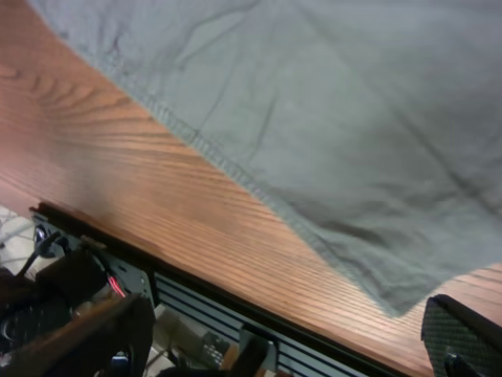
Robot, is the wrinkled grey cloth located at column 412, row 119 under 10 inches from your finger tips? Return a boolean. True
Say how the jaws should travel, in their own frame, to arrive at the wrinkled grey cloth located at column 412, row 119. Right by 3.1 inches / up by 0.8 inches / forward by 5.5 inches
